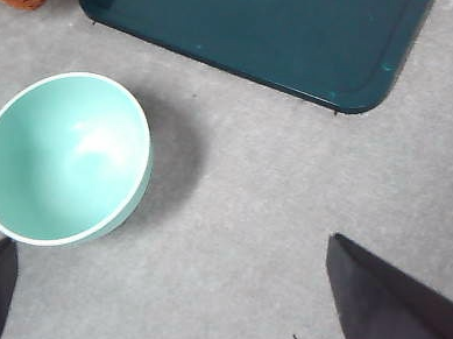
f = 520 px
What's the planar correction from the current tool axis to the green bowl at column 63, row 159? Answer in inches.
It's 3.3 inches to the left and 3.7 inches down.
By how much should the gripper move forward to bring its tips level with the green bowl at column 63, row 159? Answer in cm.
25.9 centimeters from the fingertips.
